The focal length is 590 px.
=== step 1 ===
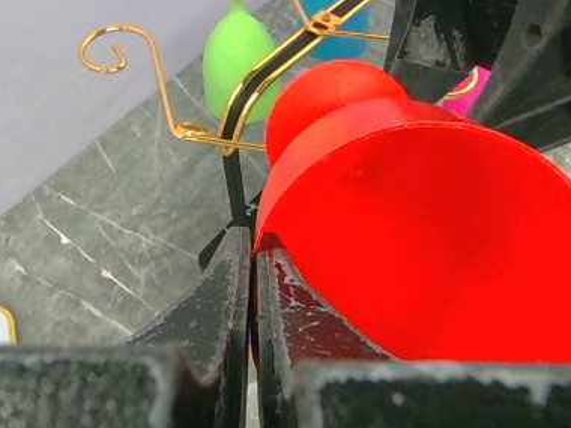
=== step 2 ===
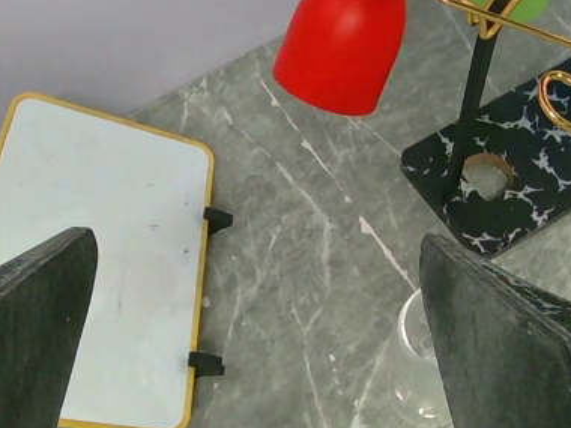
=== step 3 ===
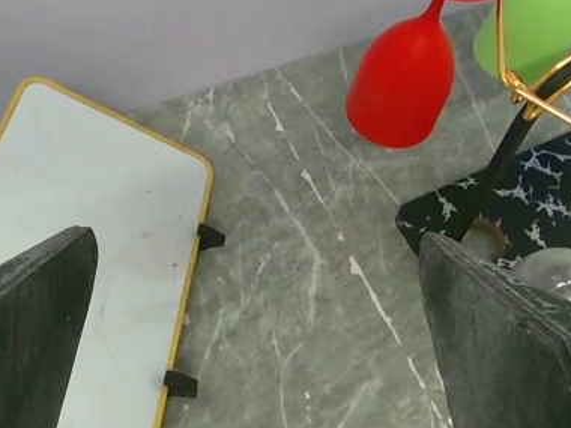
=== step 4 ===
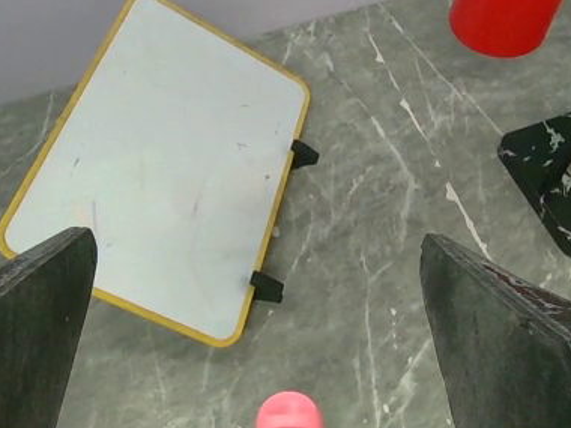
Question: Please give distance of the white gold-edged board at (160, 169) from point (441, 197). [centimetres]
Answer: 27.2 centimetres

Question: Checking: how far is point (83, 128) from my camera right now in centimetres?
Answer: 48.9 centimetres

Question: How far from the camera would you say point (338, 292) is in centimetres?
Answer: 54.3 centimetres

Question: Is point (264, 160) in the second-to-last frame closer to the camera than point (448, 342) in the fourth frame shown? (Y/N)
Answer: N

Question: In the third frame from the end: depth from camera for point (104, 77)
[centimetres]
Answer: 65.5 centimetres

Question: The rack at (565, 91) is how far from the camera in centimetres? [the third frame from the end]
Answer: 63.0 centimetres

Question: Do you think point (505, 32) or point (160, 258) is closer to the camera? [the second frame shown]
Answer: point (160, 258)

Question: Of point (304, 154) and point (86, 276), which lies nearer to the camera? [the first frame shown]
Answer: point (304, 154)

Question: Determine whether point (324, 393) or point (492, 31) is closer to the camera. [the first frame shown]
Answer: point (324, 393)

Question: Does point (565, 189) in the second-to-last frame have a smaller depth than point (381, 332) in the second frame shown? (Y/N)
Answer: N

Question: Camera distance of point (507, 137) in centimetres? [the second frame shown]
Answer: 61.1 centimetres

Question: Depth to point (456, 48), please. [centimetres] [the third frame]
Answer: 76.8 centimetres

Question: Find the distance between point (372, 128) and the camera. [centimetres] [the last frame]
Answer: 63.1 centimetres

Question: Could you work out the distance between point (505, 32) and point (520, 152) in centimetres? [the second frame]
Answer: 18.8 centimetres

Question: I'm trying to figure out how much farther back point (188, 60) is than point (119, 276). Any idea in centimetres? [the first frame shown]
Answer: 18.9 centimetres

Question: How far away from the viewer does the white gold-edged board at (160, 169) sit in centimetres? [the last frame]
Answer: 51.3 centimetres

